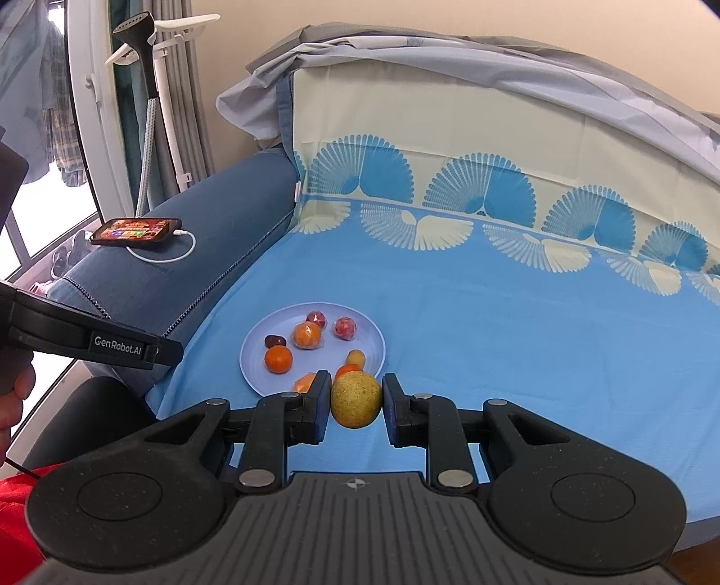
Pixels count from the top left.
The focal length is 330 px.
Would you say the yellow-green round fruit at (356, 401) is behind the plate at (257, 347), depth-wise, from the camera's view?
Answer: No
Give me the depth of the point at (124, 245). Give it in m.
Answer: 0.424 m
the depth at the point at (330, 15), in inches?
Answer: 27.6 in
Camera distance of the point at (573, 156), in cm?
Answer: 62.0 cm
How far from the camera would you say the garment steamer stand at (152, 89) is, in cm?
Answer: 65.1 cm
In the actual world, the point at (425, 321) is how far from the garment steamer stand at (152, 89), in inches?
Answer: 35.8 in
